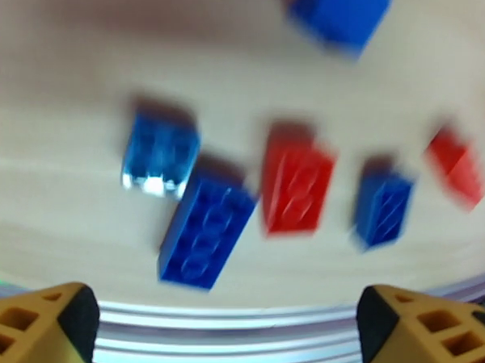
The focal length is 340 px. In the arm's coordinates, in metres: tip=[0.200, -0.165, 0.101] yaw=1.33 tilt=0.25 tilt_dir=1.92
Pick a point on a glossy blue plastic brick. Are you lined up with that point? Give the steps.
Glossy blue plastic brick: pixel (214, 212)
Going straight down, the gripper lands at: (194, 188)
Error right in the picture: about 0.010 m
Error up in the picture: about -0.014 m
Picture right, in the arm's axes = (cos(yaw), sin(yaw)) = (cos(1.33), sin(1.33)) = (0.238, 0.971)
Picture up, in the arm's axes = (-sin(yaw), cos(yaw)) = (-0.971, 0.238)
Move = error right * picture right + error up * picture up = 0.010 * (0.238, 0.971) + (-0.014) * (-0.971, 0.238) = (0.016, 0.006) m
Target = tip + move = (0.200, -0.165) + (0.016, 0.006) = (0.216, -0.159) m
Distance to move = sqrt(0.016^2 + 0.006^2) = 0.017 m
Lined up (within 0.02 m)? 0.017 < 0.02, so yes
